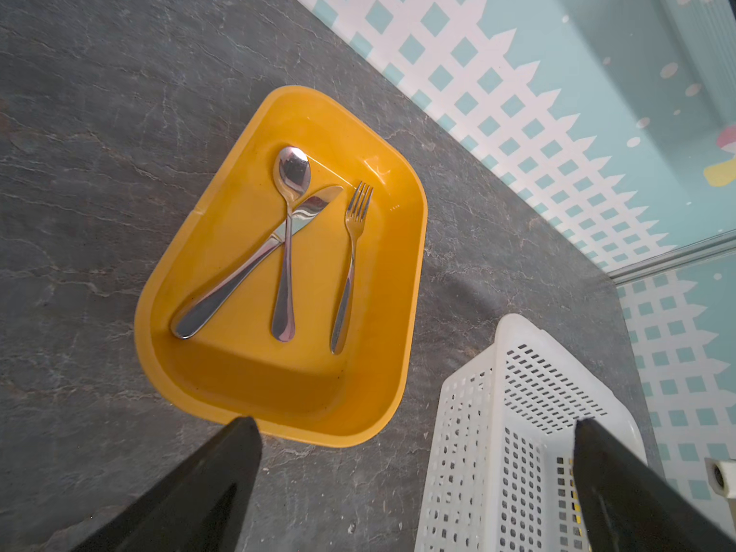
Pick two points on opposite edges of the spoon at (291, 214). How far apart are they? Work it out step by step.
True size ~ 16.3 cm
Edge pixels: (290, 340), (292, 146)
Size in pixels = sqrt((292 - 290)**2 + (340 - 146)**2) = 194 px
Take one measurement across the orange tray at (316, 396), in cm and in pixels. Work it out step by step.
True size ~ 16.5 cm
Edge pixels: (190, 213), (410, 350)
Size in pixels = sqrt((410 - 190)**2 + (350 - 213)**2) = 259 px
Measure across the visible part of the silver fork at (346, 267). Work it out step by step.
True size ~ 17.1 cm
Edge pixels: (332, 352), (362, 182)
Size in pixels = sqrt((362 - 332)**2 + (352 - 182)**2) = 173 px
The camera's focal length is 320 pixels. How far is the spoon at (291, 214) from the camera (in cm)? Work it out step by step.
Distance from the camera = focal length * true size / size in pixels = 320 * 16.3 / 194 = 26.9 cm
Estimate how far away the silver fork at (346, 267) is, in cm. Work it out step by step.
Distance from the camera = focal length * true size / size in pixels = 320 * 17.1 / 173 = 31.6 cm
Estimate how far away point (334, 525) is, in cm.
23.1
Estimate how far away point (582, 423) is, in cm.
9.2
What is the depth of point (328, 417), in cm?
24.3
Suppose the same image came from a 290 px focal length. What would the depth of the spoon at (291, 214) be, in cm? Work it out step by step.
Distance from the camera = focal length * true size / size in pixels = 290 * 16.3 / 194 = 24.4 cm
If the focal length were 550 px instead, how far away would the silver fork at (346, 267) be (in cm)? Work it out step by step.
Distance from the camera = focal length * true size / size in pixels = 550 * 17.1 / 173 = 54.4 cm
